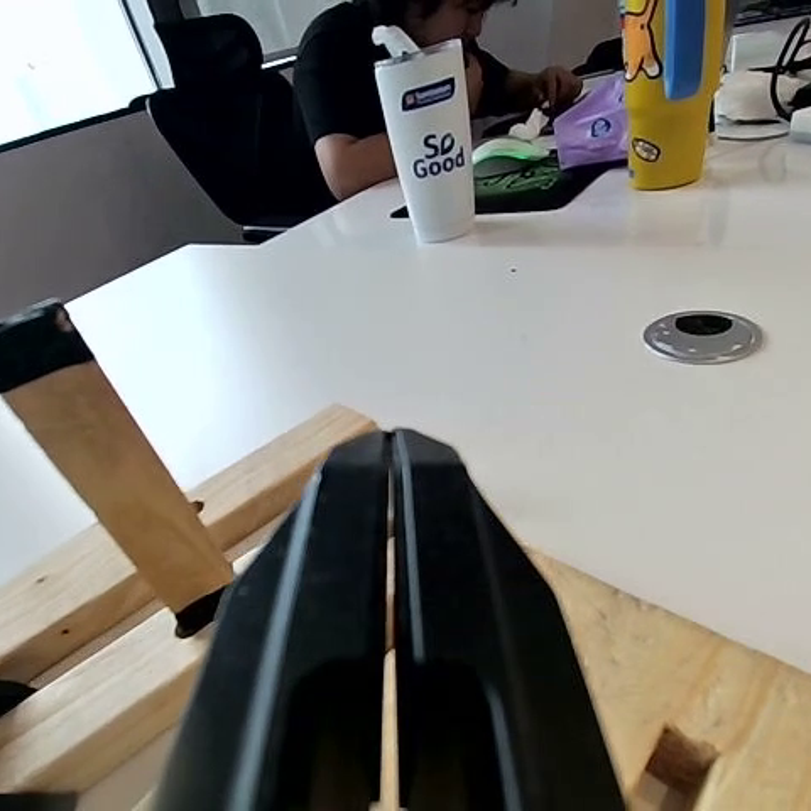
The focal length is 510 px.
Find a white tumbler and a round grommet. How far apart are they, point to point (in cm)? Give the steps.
White tumbler: at (429, 120), depth ≈ 48.1 cm
Round grommet: at (700, 335), depth ≈ 26.6 cm
Gap in the image plane ≈ 26.7 cm
Depth gap = 48.1 - 26.6 = 21.5 cm
Distance = √(gap in the image plane² + depth gap²) = √(26.7² + 21.5²) = 34.3 cm
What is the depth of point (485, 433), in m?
0.25
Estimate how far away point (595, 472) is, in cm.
21.2
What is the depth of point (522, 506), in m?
0.21
